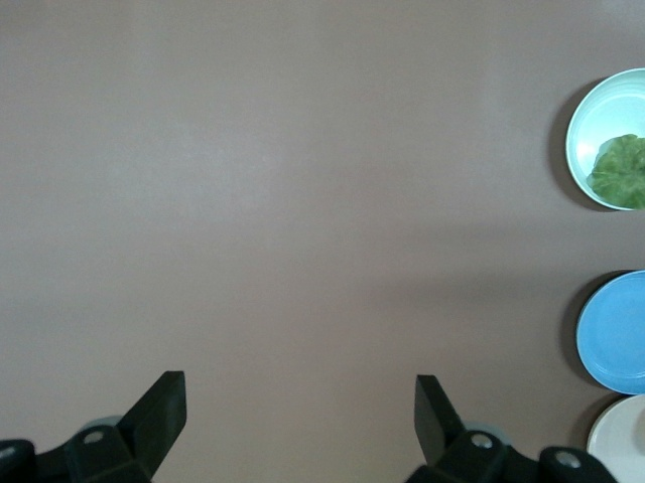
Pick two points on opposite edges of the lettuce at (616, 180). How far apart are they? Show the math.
True size ≈ 10.0 cm
Endpoints: (616, 138), (616, 205)
Size in the image = 205 - 138 = 67 px
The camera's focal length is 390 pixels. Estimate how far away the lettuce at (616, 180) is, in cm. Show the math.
Distance from the camera = focal length * true size / size in the image = 390 * 10.0 / 67 = 58.2 cm
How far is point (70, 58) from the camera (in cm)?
58.3
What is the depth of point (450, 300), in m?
0.614
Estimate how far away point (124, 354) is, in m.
0.635
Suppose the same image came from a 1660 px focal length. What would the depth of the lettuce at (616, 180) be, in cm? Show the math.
Distance from the camera = focal length * true size / size in the image = 1660 * 10.0 / 67 = 247.8 cm
